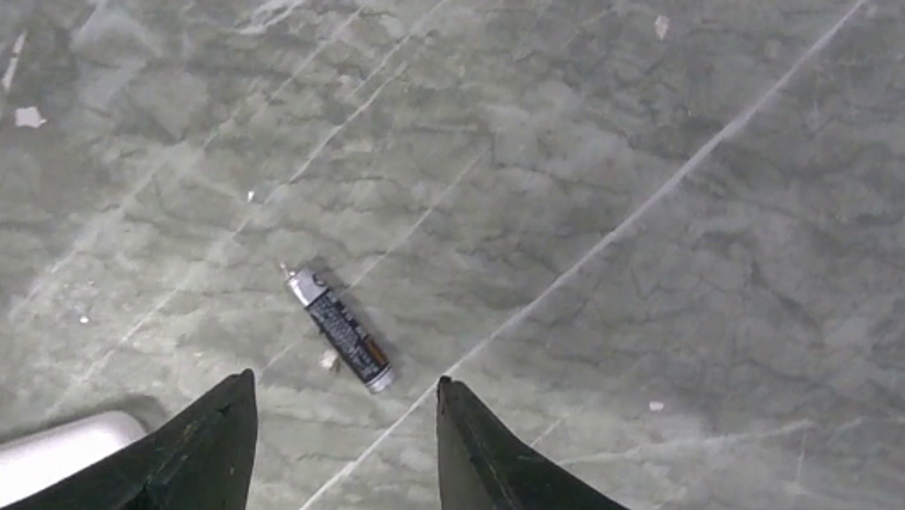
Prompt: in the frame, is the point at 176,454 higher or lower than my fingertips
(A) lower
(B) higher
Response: A

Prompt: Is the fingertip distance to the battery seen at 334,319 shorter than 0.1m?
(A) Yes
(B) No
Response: A

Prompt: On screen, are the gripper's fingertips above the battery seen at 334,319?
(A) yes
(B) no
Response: B

